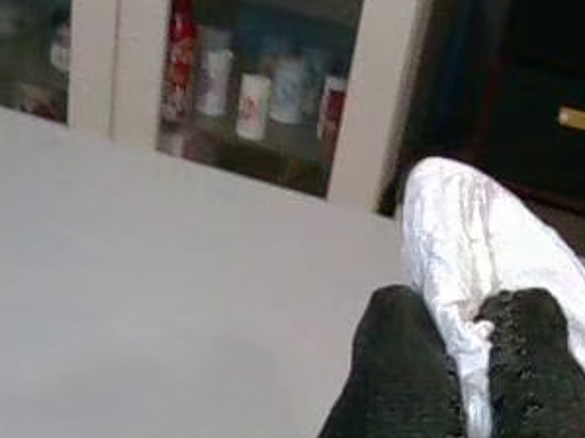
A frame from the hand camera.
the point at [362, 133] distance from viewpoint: 932 mm
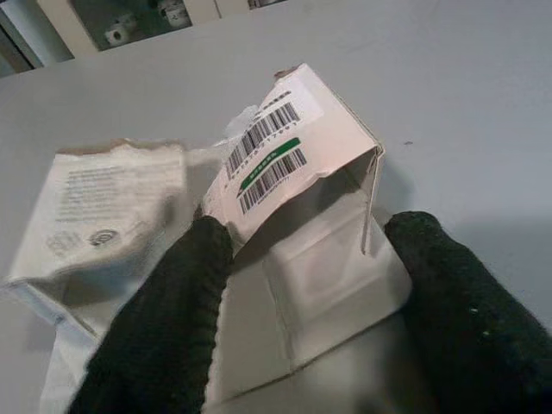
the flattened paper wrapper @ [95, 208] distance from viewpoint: 129 mm
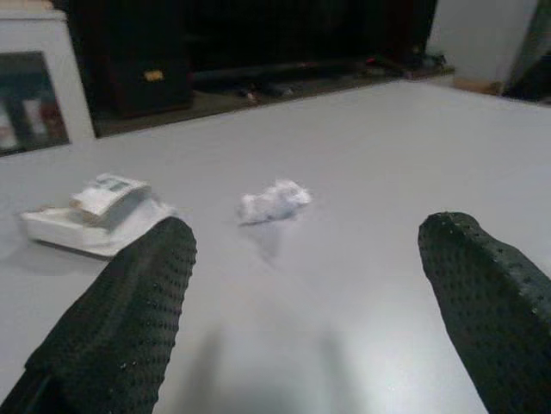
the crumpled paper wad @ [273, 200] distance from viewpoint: 363 mm
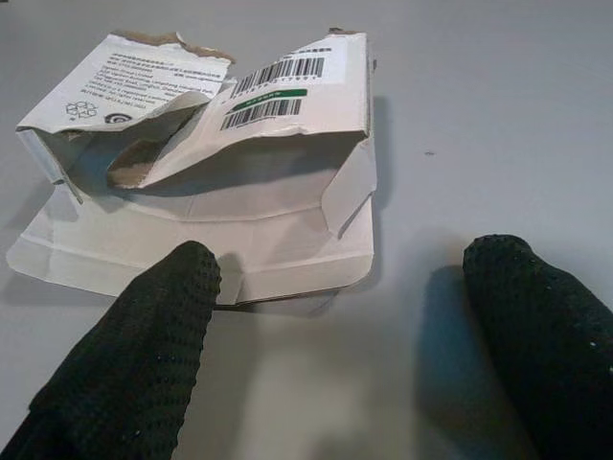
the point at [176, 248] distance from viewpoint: 91 mm
